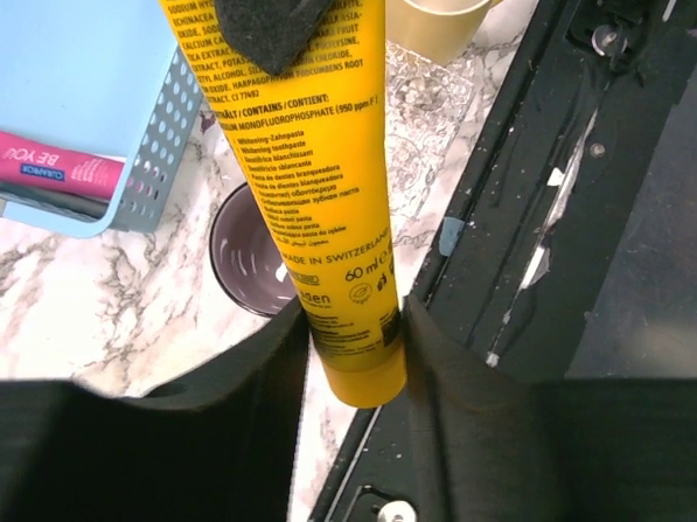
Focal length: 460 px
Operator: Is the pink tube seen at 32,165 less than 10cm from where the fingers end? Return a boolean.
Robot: False
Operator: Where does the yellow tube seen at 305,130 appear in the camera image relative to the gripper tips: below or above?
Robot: Above
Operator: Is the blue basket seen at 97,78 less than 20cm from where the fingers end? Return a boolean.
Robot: False
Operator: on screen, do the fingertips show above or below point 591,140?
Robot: Below
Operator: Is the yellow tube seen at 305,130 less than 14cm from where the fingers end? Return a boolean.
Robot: True
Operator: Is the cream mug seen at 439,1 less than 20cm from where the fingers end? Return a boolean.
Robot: False
